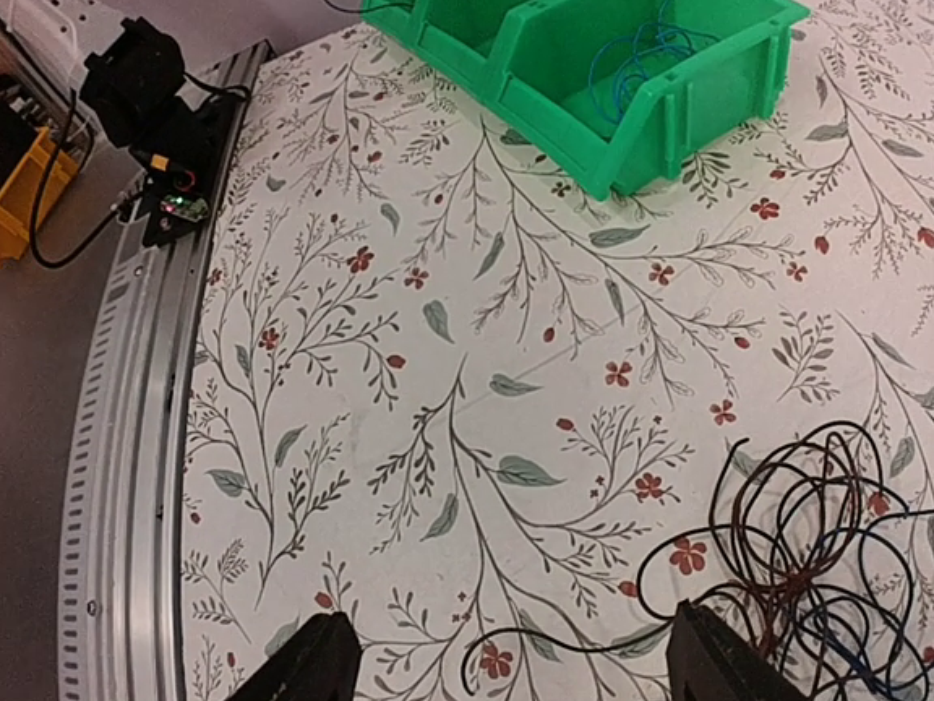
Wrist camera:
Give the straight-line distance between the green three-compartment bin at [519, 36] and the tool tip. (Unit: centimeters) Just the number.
32.7
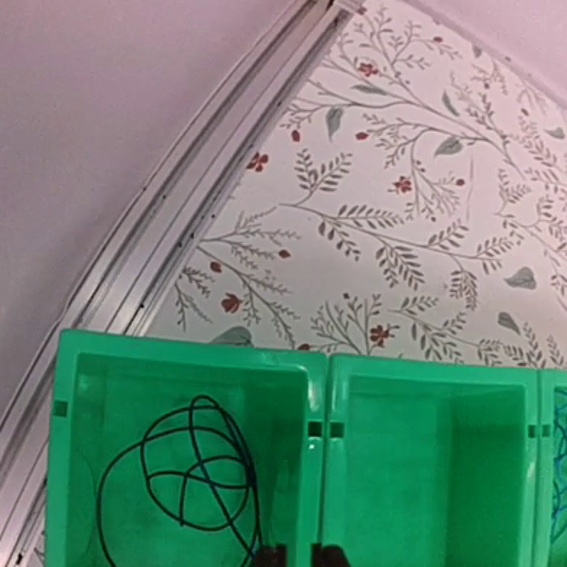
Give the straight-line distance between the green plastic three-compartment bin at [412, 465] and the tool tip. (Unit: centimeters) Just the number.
22.4
